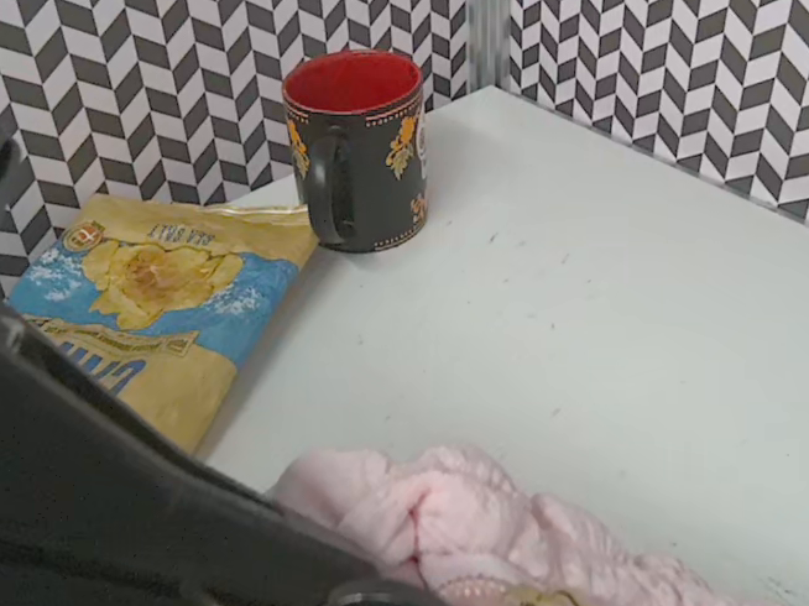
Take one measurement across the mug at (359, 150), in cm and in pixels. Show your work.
Actual span: about 9.1 cm
Opposite edges: (293, 152), (424, 150)
Span in the image = sqrt((424 - 293)^2 + (152 - 150)^2) = 131 px
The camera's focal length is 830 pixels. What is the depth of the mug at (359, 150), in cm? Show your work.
Distance from the camera = focal length * actual span / span in the image = 830 * 9.1 / 131 = 57.7 cm
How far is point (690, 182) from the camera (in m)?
0.662
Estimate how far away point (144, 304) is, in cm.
52.9
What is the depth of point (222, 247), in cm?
55.8
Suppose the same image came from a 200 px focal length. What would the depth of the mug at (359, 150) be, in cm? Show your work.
Distance from the camera = focal length * actual span / span in the image = 200 * 9.1 / 131 = 13.9 cm
